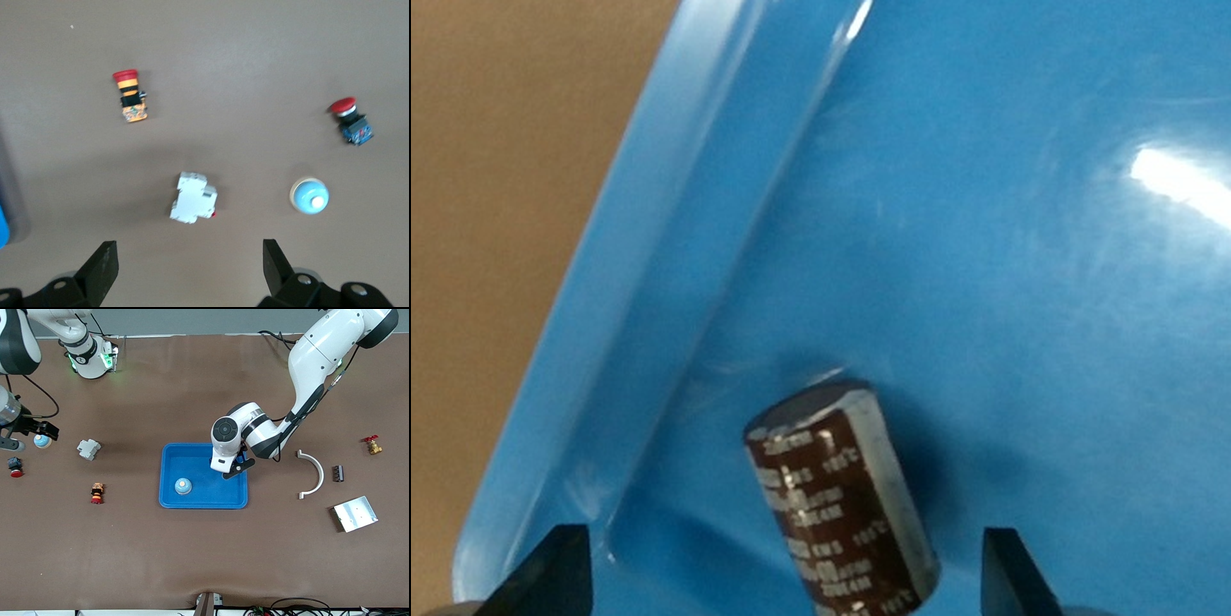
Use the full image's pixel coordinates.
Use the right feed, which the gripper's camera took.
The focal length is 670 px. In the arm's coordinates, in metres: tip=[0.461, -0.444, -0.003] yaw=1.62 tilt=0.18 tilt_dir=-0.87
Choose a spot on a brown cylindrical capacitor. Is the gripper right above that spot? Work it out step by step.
Brown cylindrical capacitor: pixel (844, 527)
Going straight down, the gripper lands at: (789, 556)
Gap right in the image: about 0.018 m
Gap up in the image: about 0.026 m
Image right, in the arm's axes = (cos(yaw), sin(yaw)) = (cos(1.62), sin(1.62)) = (-0.049, 0.999)
Image up, in the arm's axes = (-sin(yaw), cos(yaw)) = (-0.999, -0.049)
Move = gap right * image right + gap up * image up = 0.018 * (-0.049, 0.999) + 0.026 * (-0.999, -0.049) = (-0.027, 0.017) m
Goal = tip + move = (0.461, -0.444) + (-0.027, 0.017) = (0.434, -0.427) m
Distance to move = sqrt((-0.027)^2 + 0.017^2) = 0.032 m
Lined up (within 0.02 m)? 0.032 >= 0.02, so no
